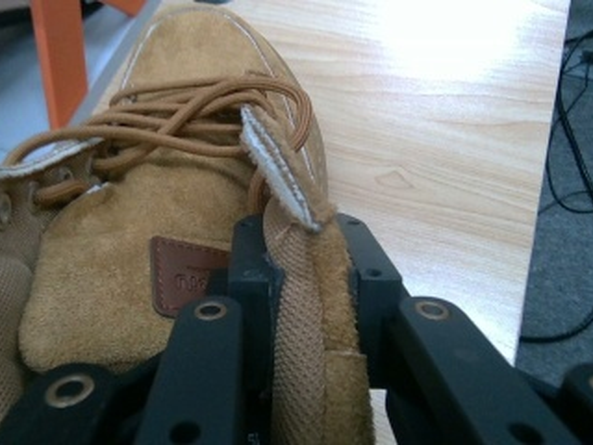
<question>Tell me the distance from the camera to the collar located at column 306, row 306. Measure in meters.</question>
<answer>Its depth is about 0.079 m.</answer>
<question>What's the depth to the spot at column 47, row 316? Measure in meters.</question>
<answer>The camera is 0.081 m from the spot at column 47, row 316.</answer>
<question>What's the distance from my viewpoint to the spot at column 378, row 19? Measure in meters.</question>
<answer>Its depth is about 0.291 m.</answer>
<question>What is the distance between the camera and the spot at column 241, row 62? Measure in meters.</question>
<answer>Maybe 0.182 m.</answer>
